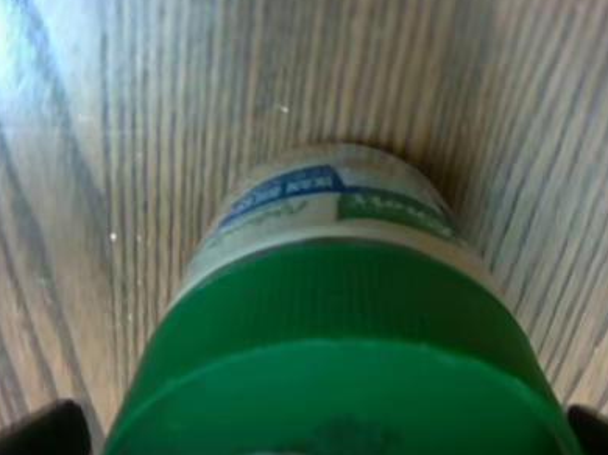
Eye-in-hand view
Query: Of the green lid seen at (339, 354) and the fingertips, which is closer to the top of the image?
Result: the green lid seen at (339, 354)
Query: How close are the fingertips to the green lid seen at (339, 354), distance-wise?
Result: 43mm
